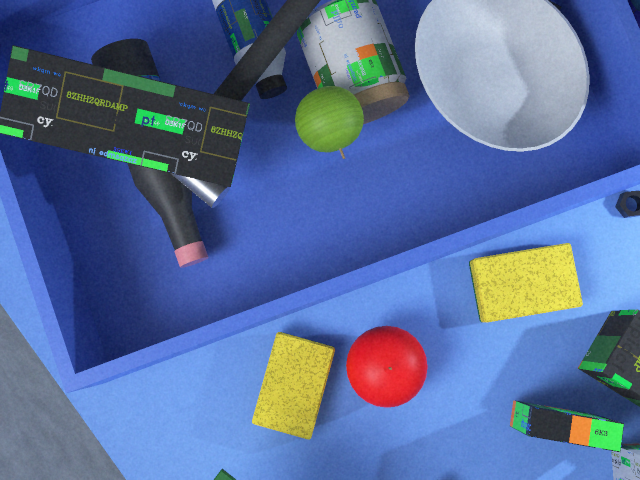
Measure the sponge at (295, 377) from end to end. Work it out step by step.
Real span ≈ 9.3 cm
Endpoints: (281, 431), (306, 339)
Apparent span = √((306 - 281)² + (431 - 339)²) = 95 px
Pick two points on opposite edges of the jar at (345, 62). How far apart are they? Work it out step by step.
Real span ≈ 8.3 cm
Endpoints: (313, 75), (392, 44)
Apparent span = √((392 - 313)² + (75 - 44)²) = 85 px
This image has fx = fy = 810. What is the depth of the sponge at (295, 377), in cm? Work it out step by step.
Distance = focal length · real span / apparent span = 810 · 9.3 / 95 = 79.3 cm
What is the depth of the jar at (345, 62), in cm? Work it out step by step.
Distance = focal length · real span / apparent span = 810 · 8.3 / 85 = 79.1 cm
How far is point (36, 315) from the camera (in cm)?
83.4
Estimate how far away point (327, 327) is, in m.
0.832
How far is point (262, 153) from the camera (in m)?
0.849
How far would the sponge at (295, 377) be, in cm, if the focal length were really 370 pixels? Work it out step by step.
Distance = focal length · real span / apparent span = 370 · 9.3 / 95 = 36.2 cm
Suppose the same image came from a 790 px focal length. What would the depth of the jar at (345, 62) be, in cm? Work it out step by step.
Distance = focal length · real span / apparent span = 790 · 8.3 / 85 = 77.1 cm
